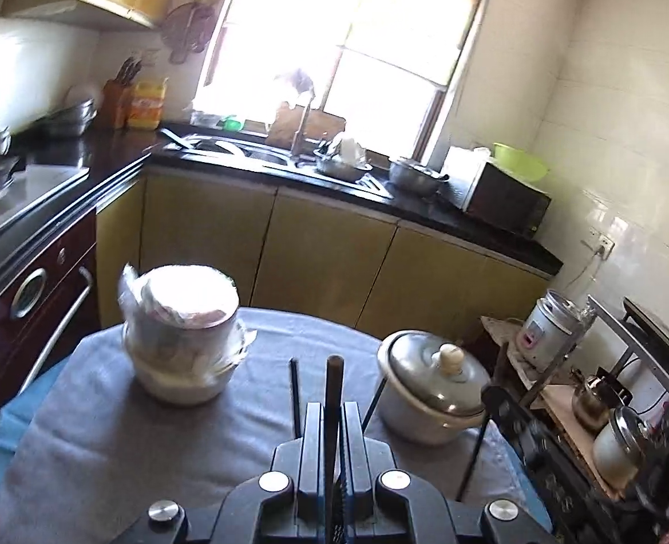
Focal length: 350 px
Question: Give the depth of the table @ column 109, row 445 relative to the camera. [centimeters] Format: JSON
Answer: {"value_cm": 33.8}

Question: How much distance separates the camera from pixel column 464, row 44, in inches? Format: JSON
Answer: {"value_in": 56.5}

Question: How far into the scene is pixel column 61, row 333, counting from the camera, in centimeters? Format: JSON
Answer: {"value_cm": 50.7}

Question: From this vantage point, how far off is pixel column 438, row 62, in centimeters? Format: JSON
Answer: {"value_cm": 148.9}

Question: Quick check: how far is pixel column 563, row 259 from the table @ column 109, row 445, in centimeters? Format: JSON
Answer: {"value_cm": 171.8}

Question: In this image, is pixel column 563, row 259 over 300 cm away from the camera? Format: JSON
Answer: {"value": false}

